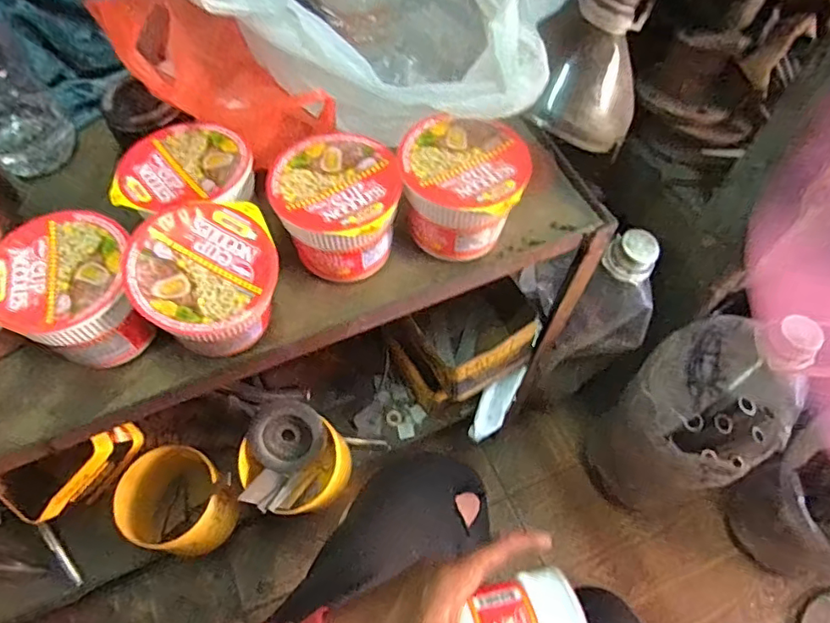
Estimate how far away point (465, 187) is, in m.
0.39
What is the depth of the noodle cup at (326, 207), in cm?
41.8
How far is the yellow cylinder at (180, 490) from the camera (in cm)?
62.9
